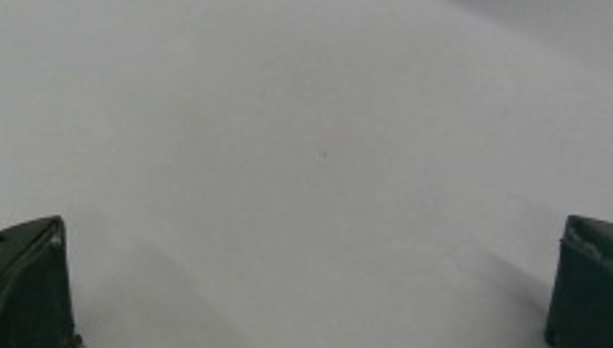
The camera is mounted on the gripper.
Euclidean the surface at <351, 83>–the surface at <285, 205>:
3.4 cm
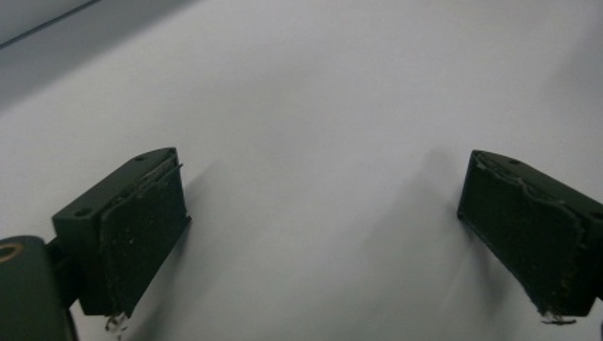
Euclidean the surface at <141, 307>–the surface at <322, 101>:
8.9 cm
